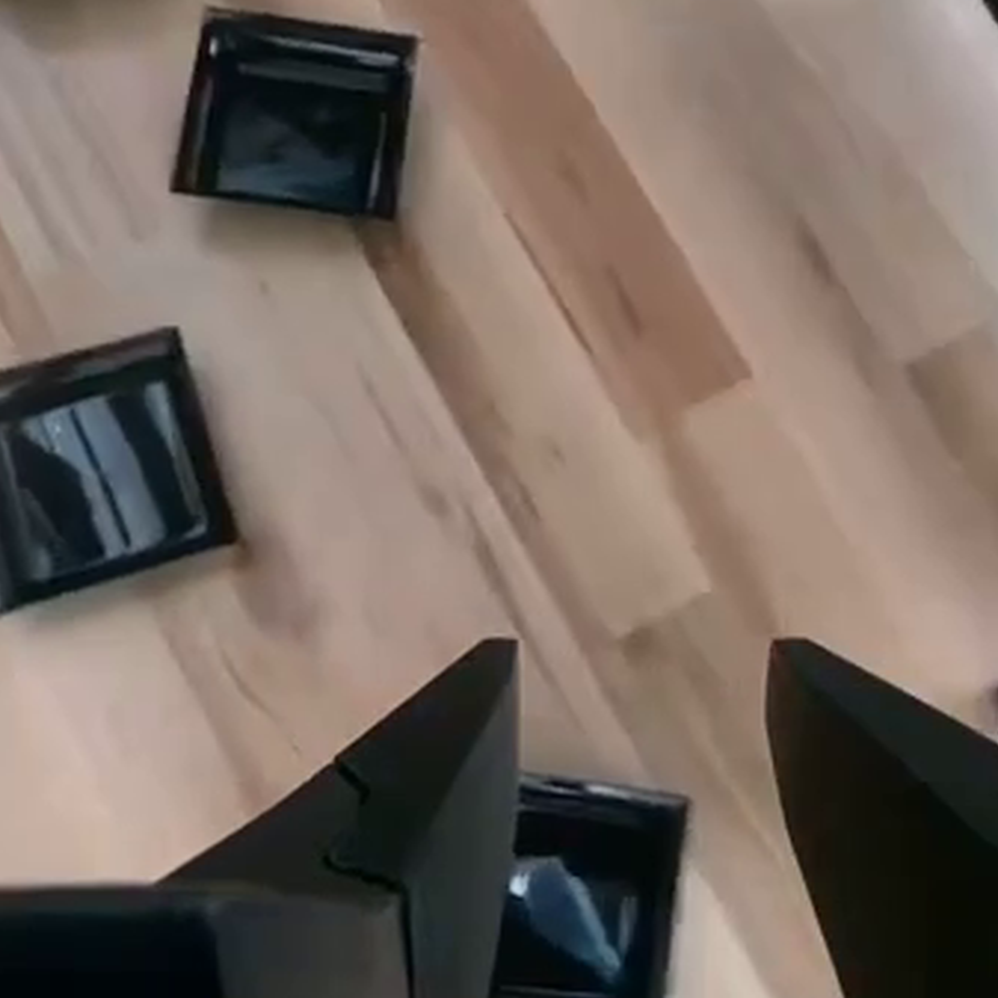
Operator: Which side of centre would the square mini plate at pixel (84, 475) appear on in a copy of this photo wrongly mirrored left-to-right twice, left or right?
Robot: left
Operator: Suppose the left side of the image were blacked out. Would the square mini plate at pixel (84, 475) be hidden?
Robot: yes
